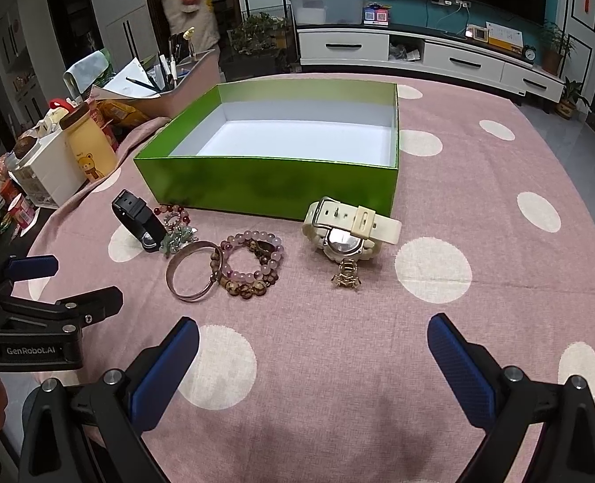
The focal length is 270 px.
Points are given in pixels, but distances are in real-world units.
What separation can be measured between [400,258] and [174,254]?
221mm

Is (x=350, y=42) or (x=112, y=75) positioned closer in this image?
(x=112, y=75)

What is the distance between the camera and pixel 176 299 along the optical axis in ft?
0.75

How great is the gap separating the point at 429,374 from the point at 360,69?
1.94m

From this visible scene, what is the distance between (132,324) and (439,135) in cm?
45.0

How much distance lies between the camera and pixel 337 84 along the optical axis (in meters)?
0.33

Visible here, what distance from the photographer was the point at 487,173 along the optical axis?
11.15 inches

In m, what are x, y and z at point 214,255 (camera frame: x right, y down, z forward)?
(-0.077, 0.013, 0.248)

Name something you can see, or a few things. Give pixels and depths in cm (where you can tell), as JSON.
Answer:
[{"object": "TV cabinet", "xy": [428, 57], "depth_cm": 134.2}, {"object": "silver bangle", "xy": [193, 270]}, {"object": "yellow bear bottle", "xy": [90, 146], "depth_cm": 34.4}, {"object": "black watch", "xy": [139, 217], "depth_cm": 23.6}, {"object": "cream watch", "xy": [349, 228], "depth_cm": 18.7}, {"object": "gold charm", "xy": [347, 278], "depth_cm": 21.6}]

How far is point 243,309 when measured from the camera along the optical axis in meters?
0.22

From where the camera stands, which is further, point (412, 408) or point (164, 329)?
point (164, 329)

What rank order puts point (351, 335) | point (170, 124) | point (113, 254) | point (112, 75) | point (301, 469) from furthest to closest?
1. point (112, 75)
2. point (170, 124)
3. point (113, 254)
4. point (351, 335)
5. point (301, 469)

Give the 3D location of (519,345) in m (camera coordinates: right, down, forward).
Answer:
(0.181, 0.087, 0.157)

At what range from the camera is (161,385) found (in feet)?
0.24

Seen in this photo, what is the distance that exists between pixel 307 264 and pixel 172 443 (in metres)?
0.19

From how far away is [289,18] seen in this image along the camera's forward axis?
152.3 centimetres

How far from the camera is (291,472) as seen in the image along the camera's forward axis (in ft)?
0.44

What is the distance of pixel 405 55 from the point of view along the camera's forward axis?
1.43 metres
